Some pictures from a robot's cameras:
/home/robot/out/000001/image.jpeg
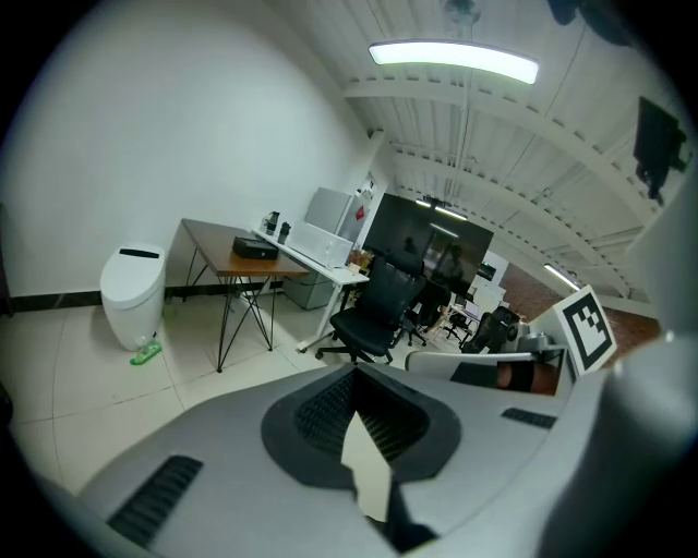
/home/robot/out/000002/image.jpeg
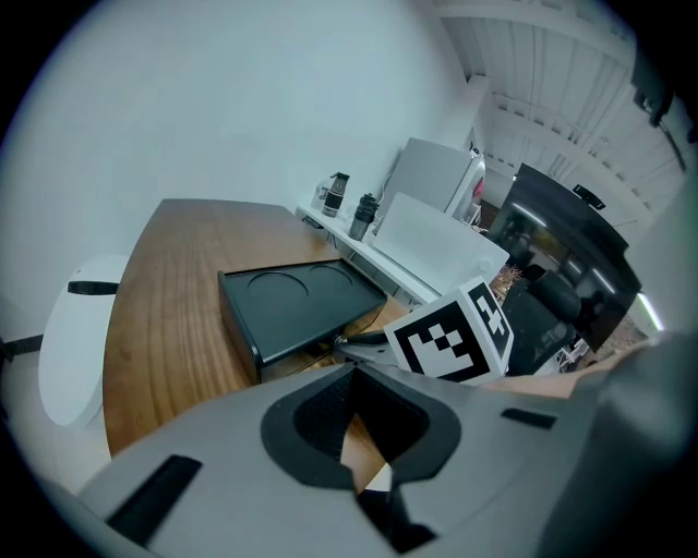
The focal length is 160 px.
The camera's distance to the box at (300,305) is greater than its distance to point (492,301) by 0.10 metres.
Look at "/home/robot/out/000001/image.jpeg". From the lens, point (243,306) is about 1.52 metres away.
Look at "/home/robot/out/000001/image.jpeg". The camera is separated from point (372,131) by 2.12 metres.
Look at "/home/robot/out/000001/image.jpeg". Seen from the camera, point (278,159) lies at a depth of 1.34 metres.
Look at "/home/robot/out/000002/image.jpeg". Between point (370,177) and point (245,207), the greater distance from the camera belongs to point (370,177).
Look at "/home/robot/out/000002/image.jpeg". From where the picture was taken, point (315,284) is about 0.26 metres away.
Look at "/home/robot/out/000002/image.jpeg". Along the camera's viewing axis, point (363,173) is 1.02 metres out.
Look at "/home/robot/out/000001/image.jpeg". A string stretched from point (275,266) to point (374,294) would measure 0.94 metres.
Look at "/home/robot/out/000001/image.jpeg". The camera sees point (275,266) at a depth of 0.89 metres.
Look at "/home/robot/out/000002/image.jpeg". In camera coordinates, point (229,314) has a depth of 0.16 metres.
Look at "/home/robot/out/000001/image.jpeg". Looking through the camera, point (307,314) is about 1.96 metres away.
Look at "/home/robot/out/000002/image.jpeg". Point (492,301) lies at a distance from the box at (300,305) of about 0.21 metres.
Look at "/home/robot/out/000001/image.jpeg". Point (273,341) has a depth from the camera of 1.31 metres.
